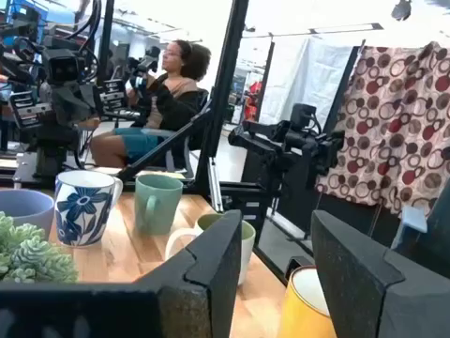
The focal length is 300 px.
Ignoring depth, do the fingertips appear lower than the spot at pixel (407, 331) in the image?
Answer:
no
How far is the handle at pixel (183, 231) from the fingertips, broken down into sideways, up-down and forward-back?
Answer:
4.6 inches left, 7.2 inches down, 11.7 inches forward
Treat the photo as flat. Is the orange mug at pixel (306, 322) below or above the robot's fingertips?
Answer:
below
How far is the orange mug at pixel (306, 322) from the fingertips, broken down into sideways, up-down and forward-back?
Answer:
1.6 inches right, 7.3 inches down, 5.2 inches forward
